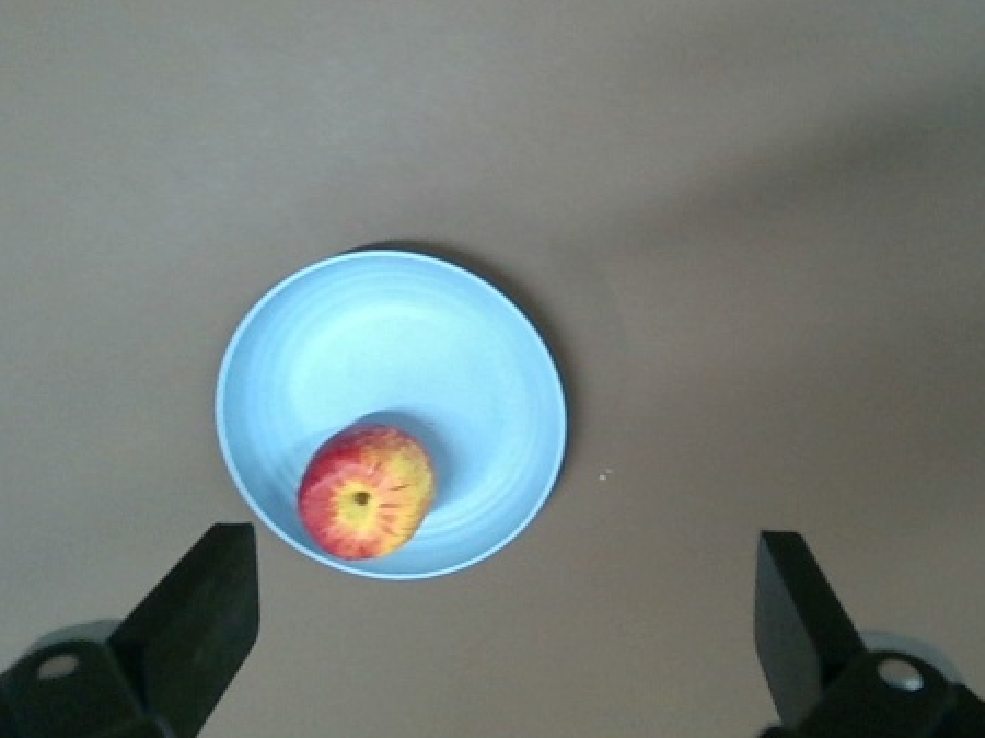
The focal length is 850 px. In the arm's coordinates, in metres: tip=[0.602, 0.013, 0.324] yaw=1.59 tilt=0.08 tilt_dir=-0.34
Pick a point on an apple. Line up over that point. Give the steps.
Apple: at (368, 480)
Going straight down, the gripper lands at: (562, 272)
Offset right in the image ≈ -0.103 m
Offset up in the image ≈ -0.101 m
Image right, in the arm's axes = (cos(yaw), sin(yaw)) = (cos(1.59), sin(1.59)) = (-0.019, 1.000)
Image up, in the arm's axes = (-sin(yaw), cos(yaw)) = (-1.000, -0.019)
Move = offset right × image right + offset up × image up = -0.103 × (-0.019, 1.000) + (-0.101) × (-1.000, -0.019) = (0.103, -0.101) m
Target = tip + move = (0.602, 0.013) + (0.103, -0.101) = (0.705, -0.088) m
Length of the move = √(0.103² + (-0.101)²) = 0.144 m
Already lined up (within 0.02 m)? 0.144 ≥ 0.02, so no
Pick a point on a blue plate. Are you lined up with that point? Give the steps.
Blue plate: at (388, 336)
Going straight down, the gripper lands at: (562, 272)
Offset right in the image ≈ -0.102 m
Offset up in the image ≈ -0.036 m
Image right, in the arm's axes = (cos(yaw), sin(yaw)) = (cos(1.59), sin(1.59)) = (-0.019, 1.000)
Image up, in the arm's axes = (-sin(yaw), cos(yaw)) = (-1.000, -0.019)
Move = offset right × image right + offset up × image up = -0.102 × (-0.019, 1.000) + (-0.036) × (-1.000, -0.019) = (0.038, -0.101) m
Target = tip + move = (0.602, 0.013) + (0.038, -0.101) = (0.640, -0.088) m
Length of the move = √(0.038² + (-0.101)²) = 0.108 m
Lined up (within 0.02 m)? 0.108 ≥ 0.02, so no
